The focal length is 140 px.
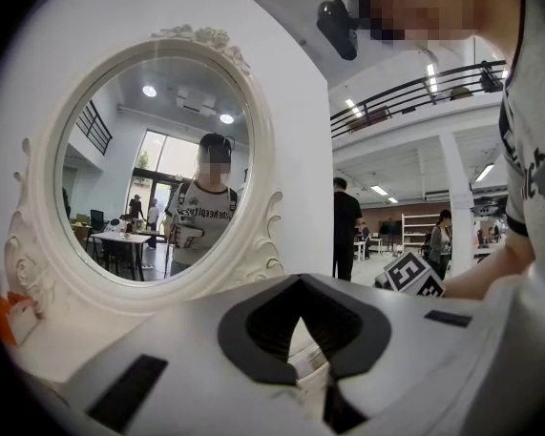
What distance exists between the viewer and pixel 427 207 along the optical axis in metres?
2.972

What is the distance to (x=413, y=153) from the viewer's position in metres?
1.711

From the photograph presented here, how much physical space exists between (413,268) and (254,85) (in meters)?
0.534

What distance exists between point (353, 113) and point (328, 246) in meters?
3.343

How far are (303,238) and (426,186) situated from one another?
190.27 inches

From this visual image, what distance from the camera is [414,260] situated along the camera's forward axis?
0.481 feet

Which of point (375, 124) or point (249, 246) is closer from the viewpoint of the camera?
point (249, 246)

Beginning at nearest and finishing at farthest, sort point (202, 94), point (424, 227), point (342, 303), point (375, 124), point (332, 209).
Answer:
point (342, 303), point (202, 94), point (332, 209), point (375, 124), point (424, 227)

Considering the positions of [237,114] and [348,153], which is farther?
[348,153]

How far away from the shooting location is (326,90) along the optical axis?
0.663 meters

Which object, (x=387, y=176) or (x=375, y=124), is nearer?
(x=375, y=124)

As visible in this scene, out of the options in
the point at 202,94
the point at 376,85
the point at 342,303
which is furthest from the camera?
the point at 376,85

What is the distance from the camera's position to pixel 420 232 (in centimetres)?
313.1

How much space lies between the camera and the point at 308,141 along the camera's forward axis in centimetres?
50.5

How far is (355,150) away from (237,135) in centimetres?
261.0

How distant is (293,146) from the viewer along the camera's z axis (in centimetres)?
44.9

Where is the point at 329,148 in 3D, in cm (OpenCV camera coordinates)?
(27.4, -34.1, 61.7)

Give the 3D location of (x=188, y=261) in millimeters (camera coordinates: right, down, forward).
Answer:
(-169, 89, 272)

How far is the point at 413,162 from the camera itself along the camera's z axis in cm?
197.9

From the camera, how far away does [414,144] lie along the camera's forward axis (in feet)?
4.584

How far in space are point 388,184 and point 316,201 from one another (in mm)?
4216

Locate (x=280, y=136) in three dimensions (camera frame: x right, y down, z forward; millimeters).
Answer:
(19, -254, 411)

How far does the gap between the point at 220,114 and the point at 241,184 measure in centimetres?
20.5
